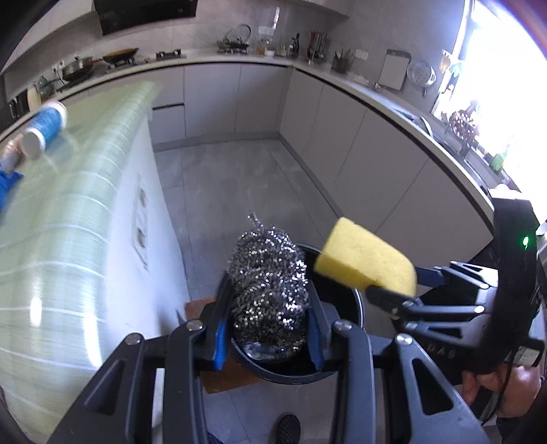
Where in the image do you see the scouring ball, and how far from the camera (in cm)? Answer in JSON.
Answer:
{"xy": [268, 290], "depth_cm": 9.8}

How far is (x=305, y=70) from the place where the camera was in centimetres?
118.7

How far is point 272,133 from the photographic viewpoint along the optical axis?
1846mm

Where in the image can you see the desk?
(68, 239)

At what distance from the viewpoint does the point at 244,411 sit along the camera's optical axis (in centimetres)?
64.5

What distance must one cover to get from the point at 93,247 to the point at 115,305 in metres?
0.09

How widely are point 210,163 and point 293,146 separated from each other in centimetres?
70.9

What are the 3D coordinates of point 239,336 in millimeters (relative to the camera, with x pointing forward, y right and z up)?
(92, -13, -50)

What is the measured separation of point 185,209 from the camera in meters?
1.23

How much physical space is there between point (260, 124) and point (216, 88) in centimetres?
55.1

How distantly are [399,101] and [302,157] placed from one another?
36.50 inches

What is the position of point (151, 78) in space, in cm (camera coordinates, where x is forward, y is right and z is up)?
(101.4, -82.6, 110.6)

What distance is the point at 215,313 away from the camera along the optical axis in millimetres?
86

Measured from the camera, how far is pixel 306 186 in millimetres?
1539

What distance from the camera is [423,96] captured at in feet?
2.90

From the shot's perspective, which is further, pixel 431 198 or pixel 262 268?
pixel 431 198

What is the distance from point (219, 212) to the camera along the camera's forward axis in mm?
1258

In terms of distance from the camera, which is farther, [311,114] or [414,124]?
[311,114]

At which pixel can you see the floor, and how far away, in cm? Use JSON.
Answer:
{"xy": [232, 192], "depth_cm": 138.4}
